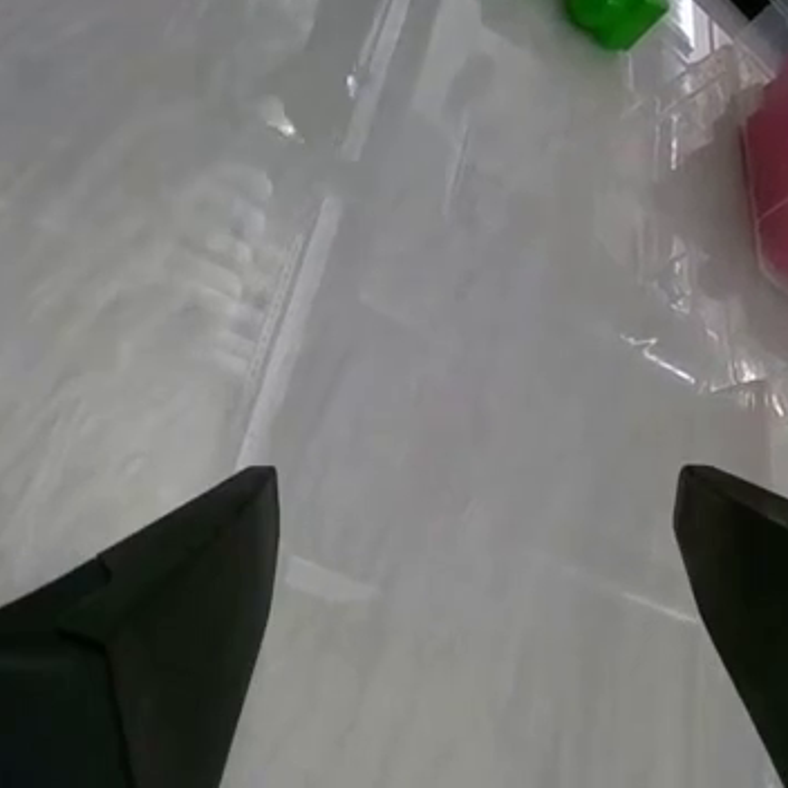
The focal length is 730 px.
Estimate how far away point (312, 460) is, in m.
0.195
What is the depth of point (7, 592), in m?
0.144
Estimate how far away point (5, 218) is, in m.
0.170
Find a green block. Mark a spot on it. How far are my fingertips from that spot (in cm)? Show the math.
Where the fingertips would meet: pixel (474, 511), depth: about 10.9 cm
Green block: pixel (616, 16), depth: about 35.7 cm
Ahead = object depth - fingertip depth = 35.7 - 10.9 = 24.8 cm
Right of the fingertips: about 9.5 cm
Down from the fingertips: about -20.2 cm
Straight-line distance = sqrt(ahead^2 + right^2 + down^2) = sqrt(24.8^2 + 9.5^2 + (-20.2)^2) = 33.4 cm
